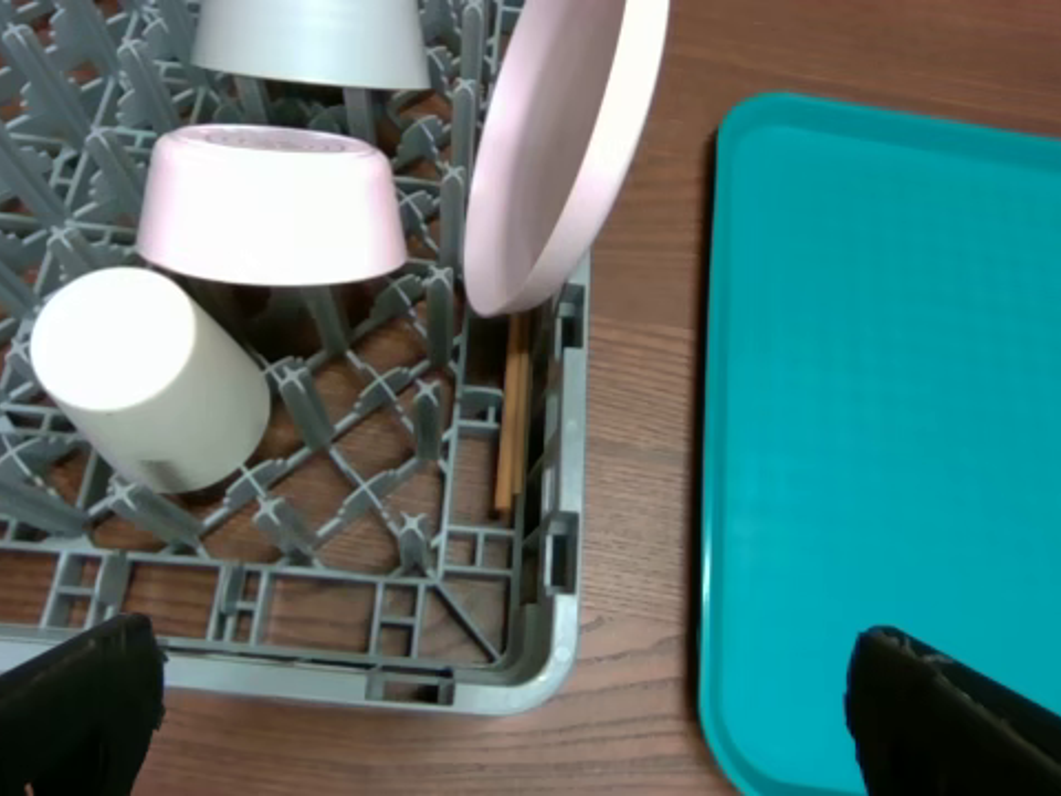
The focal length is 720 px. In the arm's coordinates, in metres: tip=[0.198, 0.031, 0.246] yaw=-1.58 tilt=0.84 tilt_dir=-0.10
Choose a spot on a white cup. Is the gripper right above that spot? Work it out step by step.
White cup: at (149, 376)
Spot straight below the gripper: (456, 673)
Offset right in the image: about -0.112 m
Offset up in the image: about 0.095 m
Image right, in the arm's axes = (cos(yaw), sin(yaw)) = (cos(-1.58), sin(-1.58)) = (-0.009, -1.000)
Image up, in the arm's axes = (-sin(yaw), cos(yaw)) = (1.000, -0.009)
Move = offset right * image right + offset up * image up = -0.112 * (-0.009, -1.000) + 0.095 * (1.000, -0.009) = (0.096, 0.111) m
Target = tip + move = (0.198, 0.031) + (0.096, 0.111) = (0.294, 0.142) m
Distance to move = sqrt(0.096^2 + 0.111^2) = 0.147 m
Lined up (within 0.02 m)? 0.147 >= 0.02, so no
